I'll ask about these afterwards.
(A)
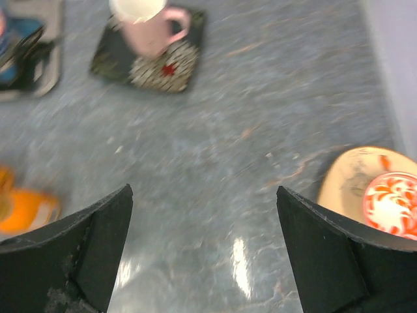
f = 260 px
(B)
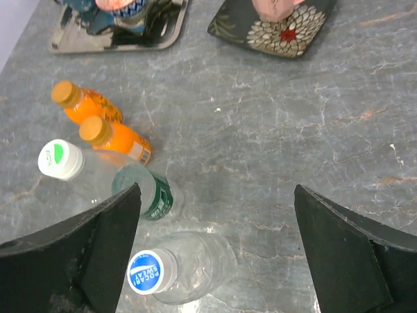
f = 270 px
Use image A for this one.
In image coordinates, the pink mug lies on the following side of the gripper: left.
